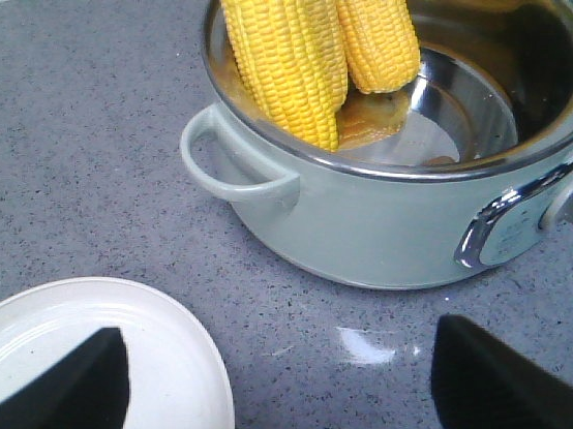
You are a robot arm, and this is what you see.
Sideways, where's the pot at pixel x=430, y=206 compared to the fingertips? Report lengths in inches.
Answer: right 3.0 in
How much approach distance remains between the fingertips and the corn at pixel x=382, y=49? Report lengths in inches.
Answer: ~10.4 in
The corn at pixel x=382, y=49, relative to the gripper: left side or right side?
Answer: right
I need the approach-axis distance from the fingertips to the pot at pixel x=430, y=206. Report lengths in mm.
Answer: ~138 mm
